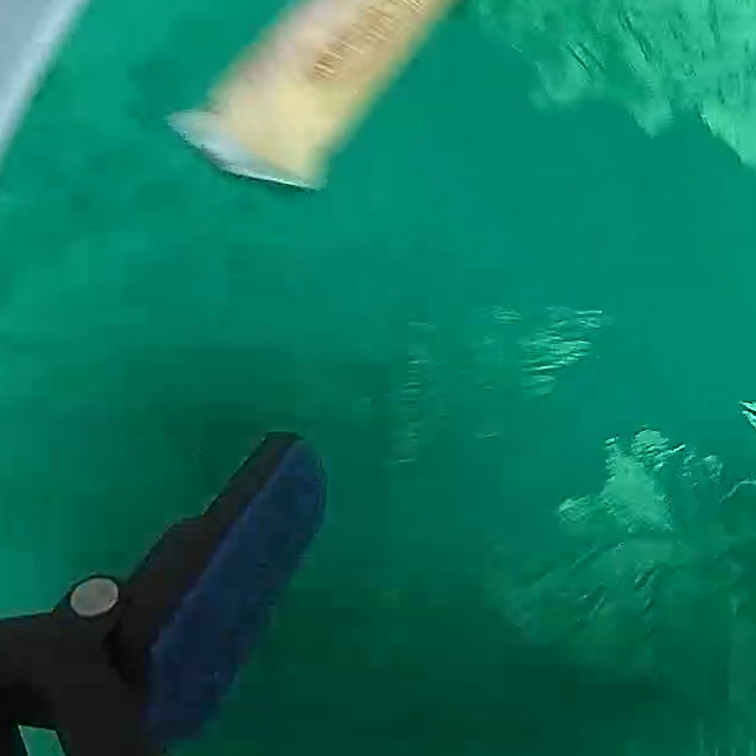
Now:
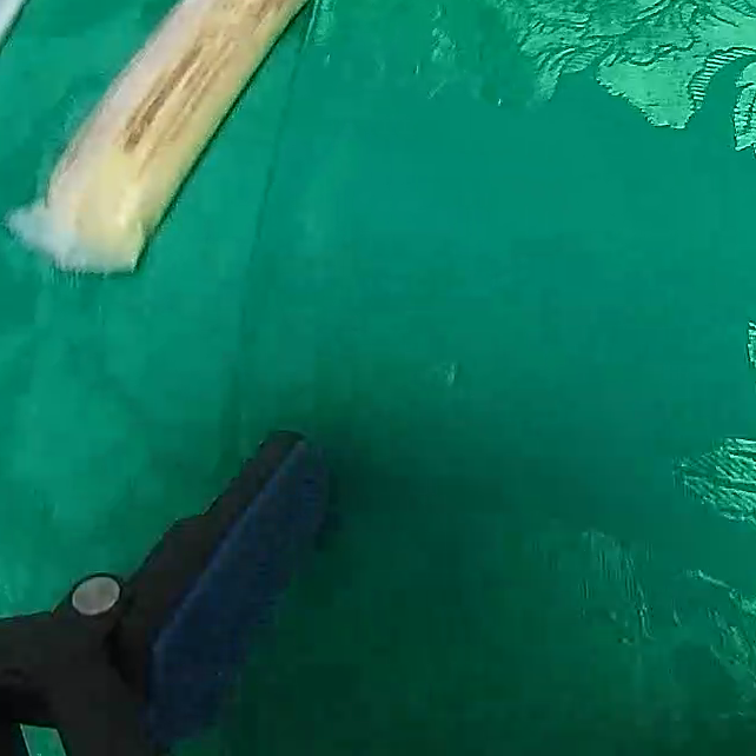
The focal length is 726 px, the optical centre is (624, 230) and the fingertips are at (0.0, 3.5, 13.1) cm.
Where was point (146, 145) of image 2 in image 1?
[332, 83]
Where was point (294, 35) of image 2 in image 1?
[457, 19]
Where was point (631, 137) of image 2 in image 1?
[720, 168]
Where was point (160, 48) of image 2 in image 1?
out of view
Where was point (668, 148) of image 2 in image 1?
[746, 182]
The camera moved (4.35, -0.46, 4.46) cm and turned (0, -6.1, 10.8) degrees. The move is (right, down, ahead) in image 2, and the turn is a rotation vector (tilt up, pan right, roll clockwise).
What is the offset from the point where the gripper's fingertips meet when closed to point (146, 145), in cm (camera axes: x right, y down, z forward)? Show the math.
Match in image 1: (332, 83)
Lens distortion: too large to triangulate
Depth ~ 13.7 cm
Right of the camera ~ -10.8 cm
Down from the camera ~ -1.9 cm
From the fingertips = (right, down, depth) - fingertips = (-10.8, -1.9, 13.7) - (0.0, 3.5, 13.1) = (-10.8, -5.4, 0.6) cm
Between the fingers? no
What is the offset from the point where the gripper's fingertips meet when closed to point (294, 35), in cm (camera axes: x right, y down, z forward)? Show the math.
Match in image 1: (457, 19)
Lens distortion: too large to triangulate
Depth ~ 17.2 cm
Right of the camera ~ -8.7 cm
Down from the camera ~ -5.1 cm
From the fingertips = (right, down, depth) - fingertips = (-8.7, -5.1, 17.2) - (0.0, 3.5, 13.1) = (-8.7, -8.6, 4.1) cm
Between the fingers? no
